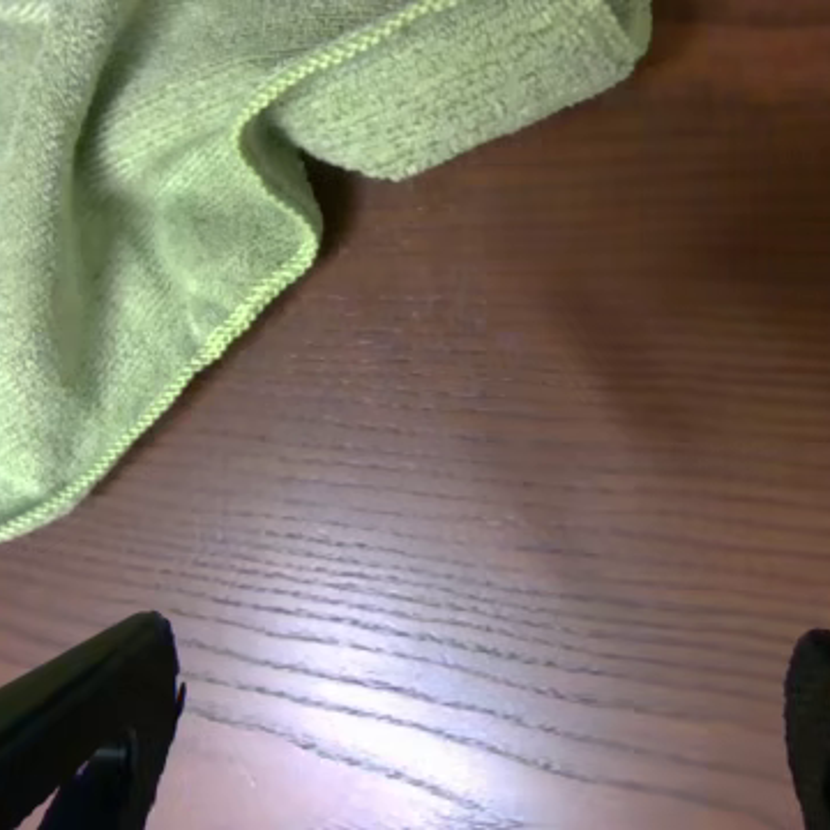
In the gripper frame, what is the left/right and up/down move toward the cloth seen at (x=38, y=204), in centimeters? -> Left 10.4 centimeters, then up 4.3 centimeters
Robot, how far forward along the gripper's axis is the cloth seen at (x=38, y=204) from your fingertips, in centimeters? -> Approx. 10.6 centimeters
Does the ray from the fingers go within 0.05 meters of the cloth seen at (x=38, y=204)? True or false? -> False
